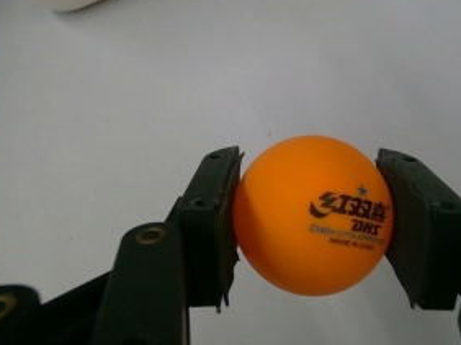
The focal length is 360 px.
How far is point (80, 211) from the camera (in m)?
0.204
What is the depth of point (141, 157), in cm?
21.3
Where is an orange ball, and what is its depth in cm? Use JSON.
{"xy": [313, 215], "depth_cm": 6.3}
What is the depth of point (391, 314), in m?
0.168
